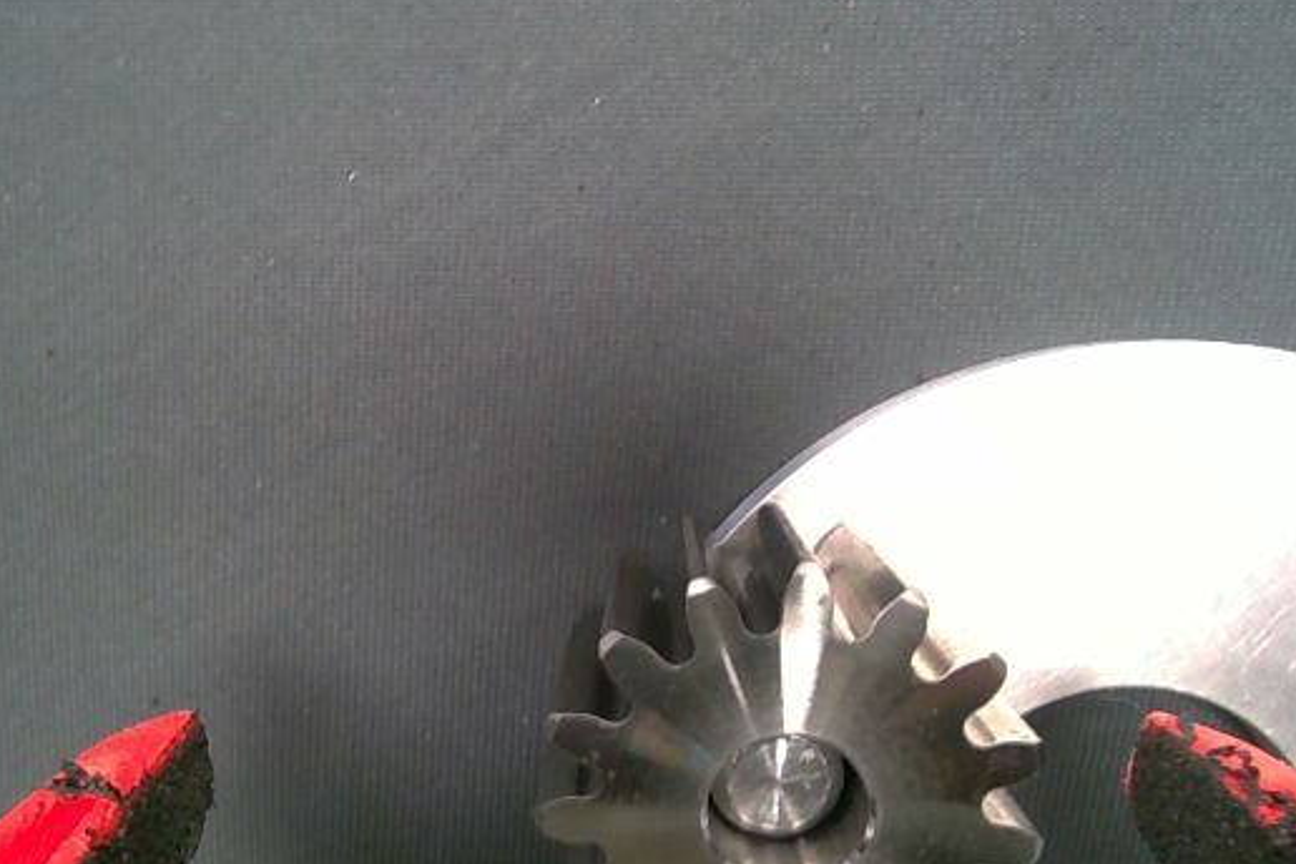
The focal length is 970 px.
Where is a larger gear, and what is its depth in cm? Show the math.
Position in the image: (794, 807)
Edges: (567, 843), (1028, 728)
Size in the image = sqrt((1028 - 567)^2 + (843 - 728)^2) = 475 px
Actual size ≈ 4.6 cm
Depth = focal length * actual size / size in the image = 970 * 4.6 / 475 = 9.4 cm
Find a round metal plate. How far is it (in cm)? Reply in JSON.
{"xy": [1108, 513], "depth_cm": 11.5}
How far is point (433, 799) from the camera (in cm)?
13.9
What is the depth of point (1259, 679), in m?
0.117
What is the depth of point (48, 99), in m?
0.123
